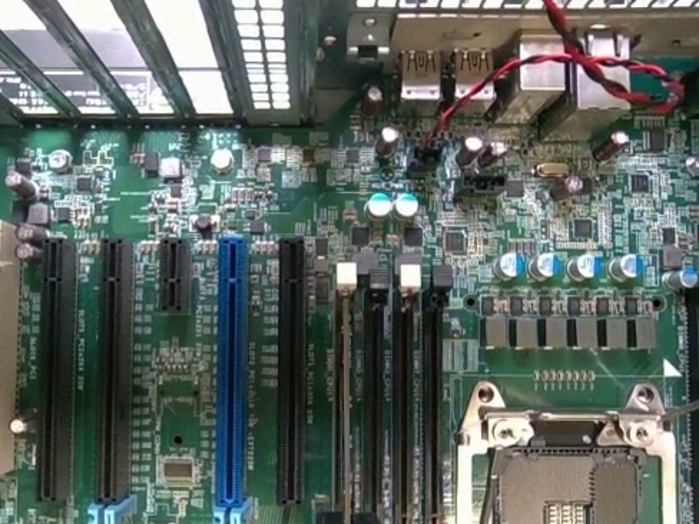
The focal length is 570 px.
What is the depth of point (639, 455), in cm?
19.5
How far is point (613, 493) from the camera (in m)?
0.20
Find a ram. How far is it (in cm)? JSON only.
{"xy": [345, 397], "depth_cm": 19.6}
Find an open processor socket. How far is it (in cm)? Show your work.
Location: (570, 518)
Edges: (456, 511), (676, 511)
Size in the image = 676 - 456 = 220 px
Actual size ≈ 7.8 cm
Distance from the camera = focal length * actual size / size in the image = 570 * 7.8 / 220 = 20.2 cm
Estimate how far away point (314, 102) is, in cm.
19.5
